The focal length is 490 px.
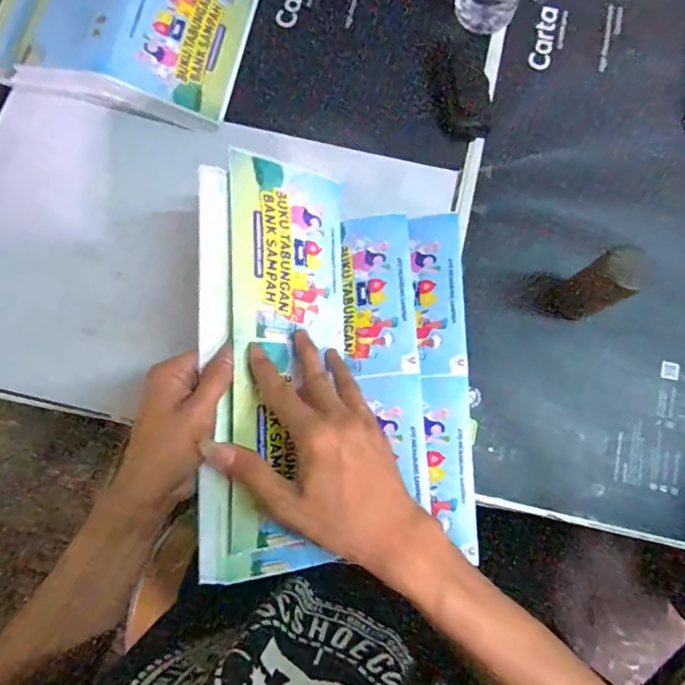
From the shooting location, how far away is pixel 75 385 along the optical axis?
19.06 inches

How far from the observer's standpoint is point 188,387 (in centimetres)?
35.4

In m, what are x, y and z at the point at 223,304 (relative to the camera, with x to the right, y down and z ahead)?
(-0.089, -0.029, 0.375)

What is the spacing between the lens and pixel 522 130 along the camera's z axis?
52.5 centimetres

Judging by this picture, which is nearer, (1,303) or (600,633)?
(1,303)

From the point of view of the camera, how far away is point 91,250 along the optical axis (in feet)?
1.734

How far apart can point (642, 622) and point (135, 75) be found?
1.395 metres

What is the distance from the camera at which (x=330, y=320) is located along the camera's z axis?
0.431 metres

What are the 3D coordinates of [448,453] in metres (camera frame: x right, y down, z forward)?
(0.090, 0.093, 0.414)

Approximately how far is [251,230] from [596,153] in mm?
381

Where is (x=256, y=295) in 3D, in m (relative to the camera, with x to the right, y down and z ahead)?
(-0.067, -0.037, 0.388)

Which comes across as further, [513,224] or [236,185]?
[513,224]

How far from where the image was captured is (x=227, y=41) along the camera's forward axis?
540mm

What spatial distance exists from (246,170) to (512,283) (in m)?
0.275

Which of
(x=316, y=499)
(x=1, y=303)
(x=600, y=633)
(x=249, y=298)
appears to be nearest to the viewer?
(x=316, y=499)

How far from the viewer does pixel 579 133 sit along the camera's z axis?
522 mm

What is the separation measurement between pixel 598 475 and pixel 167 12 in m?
0.633

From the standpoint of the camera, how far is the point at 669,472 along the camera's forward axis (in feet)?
1.488

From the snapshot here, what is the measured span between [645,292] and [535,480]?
216 millimetres

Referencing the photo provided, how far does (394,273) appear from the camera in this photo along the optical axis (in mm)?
455

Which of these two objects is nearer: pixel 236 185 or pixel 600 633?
pixel 236 185

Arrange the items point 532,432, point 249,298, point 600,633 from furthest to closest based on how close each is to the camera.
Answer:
1. point 600,633
2. point 532,432
3. point 249,298

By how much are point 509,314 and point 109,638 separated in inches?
16.62
